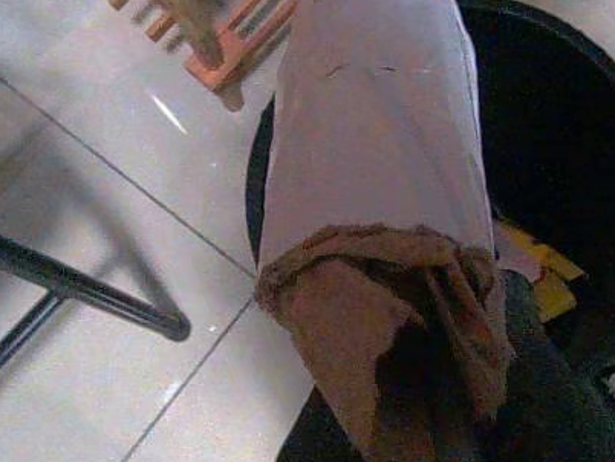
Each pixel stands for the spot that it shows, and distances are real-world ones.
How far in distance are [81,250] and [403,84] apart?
0.580 meters

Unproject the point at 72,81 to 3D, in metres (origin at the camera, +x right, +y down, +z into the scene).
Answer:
(-0.239, -0.152, 0.676)

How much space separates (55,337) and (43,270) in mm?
226

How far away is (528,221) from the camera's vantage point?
0.523m

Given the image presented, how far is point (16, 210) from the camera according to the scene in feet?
2.166

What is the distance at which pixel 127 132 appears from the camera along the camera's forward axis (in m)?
0.662

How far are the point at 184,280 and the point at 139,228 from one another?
0.228 feet

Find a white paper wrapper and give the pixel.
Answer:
(372, 124)

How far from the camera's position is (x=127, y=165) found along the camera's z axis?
65.7cm

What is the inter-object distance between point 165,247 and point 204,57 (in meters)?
0.197

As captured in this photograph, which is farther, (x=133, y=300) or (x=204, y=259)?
(x=204, y=259)

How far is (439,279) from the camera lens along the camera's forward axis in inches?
2.62

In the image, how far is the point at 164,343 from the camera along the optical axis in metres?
0.626

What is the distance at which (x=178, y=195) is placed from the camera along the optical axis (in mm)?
647

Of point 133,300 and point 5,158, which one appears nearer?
point 133,300

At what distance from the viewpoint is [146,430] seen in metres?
0.613

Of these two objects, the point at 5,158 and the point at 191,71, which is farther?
the point at 5,158

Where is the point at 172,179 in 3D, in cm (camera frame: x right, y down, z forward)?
(-13.5, -5.1, 65.0)
